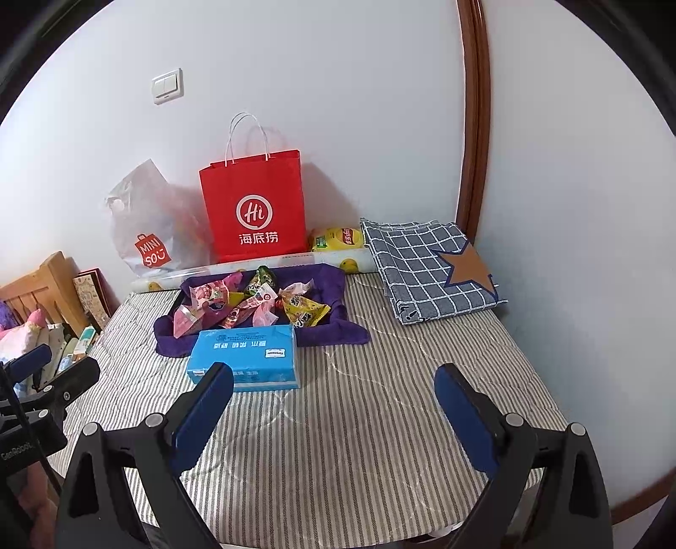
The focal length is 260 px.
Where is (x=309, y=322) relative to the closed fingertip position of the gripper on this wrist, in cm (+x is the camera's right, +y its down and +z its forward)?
(-4.2, 1.2, 29.8)

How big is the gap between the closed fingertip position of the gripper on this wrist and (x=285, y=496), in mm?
221

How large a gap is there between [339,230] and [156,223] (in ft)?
1.534

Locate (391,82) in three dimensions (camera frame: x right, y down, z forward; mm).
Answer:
(140, -519, 474)

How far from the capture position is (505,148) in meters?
0.459

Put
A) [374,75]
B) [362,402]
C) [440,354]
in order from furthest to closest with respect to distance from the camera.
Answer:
[374,75] > [440,354] > [362,402]

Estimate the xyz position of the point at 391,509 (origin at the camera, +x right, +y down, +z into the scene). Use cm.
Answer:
(6.4, 23.9, 20.7)

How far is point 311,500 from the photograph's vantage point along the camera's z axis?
0.722 feet

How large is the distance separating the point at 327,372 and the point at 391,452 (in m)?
0.155

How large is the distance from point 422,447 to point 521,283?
0.456m

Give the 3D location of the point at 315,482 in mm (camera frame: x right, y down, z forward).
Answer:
(-21, 217, 239)

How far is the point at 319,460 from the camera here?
0.264 m

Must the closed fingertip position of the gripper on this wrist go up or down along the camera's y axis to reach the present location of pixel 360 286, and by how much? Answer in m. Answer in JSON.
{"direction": "up", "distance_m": 0.050}

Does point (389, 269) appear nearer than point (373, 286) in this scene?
Yes

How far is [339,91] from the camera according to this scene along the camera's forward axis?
0.486 m

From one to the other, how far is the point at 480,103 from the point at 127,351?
1015mm

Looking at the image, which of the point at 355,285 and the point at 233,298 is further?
the point at 355,285

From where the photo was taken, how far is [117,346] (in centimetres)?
40.2

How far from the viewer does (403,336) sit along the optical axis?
1.429 ft

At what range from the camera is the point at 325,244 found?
63.6cm

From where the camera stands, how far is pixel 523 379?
330 millimetres

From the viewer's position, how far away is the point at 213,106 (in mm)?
463

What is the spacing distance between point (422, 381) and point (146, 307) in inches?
24.44

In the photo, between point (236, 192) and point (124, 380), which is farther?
point (236, 192)

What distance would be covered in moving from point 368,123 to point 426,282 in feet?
1.357

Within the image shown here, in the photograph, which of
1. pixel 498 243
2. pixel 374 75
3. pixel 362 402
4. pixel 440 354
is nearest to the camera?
pixel 362 402

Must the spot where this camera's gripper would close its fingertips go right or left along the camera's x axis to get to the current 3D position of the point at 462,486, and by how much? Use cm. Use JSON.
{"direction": "right", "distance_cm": 15.1}
